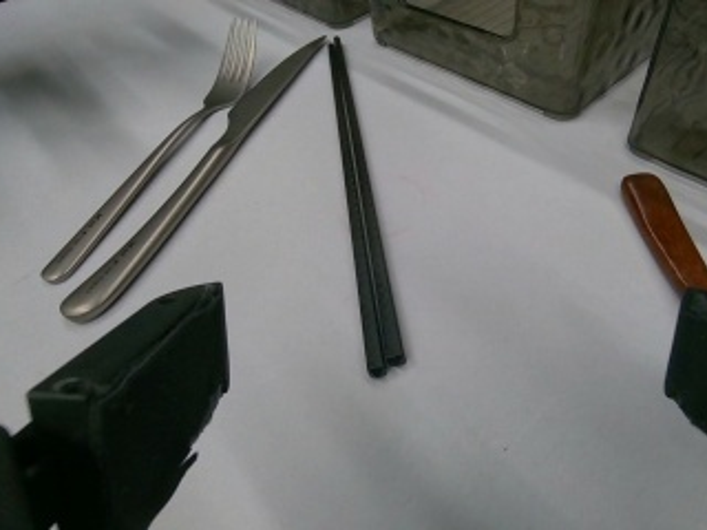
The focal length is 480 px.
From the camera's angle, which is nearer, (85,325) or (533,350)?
(533,350)

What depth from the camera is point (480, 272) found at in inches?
7.13

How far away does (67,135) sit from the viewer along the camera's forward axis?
0.994 ft

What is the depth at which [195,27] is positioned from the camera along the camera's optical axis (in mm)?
374

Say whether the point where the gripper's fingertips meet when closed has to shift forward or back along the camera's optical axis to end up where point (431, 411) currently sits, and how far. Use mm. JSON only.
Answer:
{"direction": "forward", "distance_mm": 40}

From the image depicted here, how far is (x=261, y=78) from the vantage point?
309 mm

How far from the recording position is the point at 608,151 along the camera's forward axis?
210 mm

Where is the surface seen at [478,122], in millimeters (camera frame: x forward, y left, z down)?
(240, -64, -73)

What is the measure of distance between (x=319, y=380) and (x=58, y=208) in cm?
17.9

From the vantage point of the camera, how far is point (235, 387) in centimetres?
17.0

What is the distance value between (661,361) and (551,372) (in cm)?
3.5

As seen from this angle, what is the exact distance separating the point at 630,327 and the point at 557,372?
3.1cm

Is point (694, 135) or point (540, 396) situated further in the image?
point (694, 135)

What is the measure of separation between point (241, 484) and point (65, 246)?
0.494ft

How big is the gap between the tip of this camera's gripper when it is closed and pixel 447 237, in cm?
8.9

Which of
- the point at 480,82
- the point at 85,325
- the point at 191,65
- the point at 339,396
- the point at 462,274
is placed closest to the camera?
the point at 339,396

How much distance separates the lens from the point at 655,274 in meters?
0.165

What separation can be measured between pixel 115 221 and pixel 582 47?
0.229 metres

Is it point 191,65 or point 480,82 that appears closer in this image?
point 480,82

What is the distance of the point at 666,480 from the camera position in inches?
4.89

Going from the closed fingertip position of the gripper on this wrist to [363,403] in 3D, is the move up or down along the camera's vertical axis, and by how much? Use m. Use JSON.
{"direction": "down", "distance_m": 0.039}

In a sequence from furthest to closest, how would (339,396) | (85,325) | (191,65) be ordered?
(191,65) > (85,325) > (339,396)

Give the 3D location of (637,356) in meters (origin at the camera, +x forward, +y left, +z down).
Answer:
(0.148, -0.092, 0.030)

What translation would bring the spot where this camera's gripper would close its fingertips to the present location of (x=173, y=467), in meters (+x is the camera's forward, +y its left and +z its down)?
(-0.040, 0.045, 0.022)

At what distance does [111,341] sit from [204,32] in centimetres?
35.8

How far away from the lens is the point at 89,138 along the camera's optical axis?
0.977ft

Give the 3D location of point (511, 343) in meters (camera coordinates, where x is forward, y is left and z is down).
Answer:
(0.160, -0.054, 0.027)
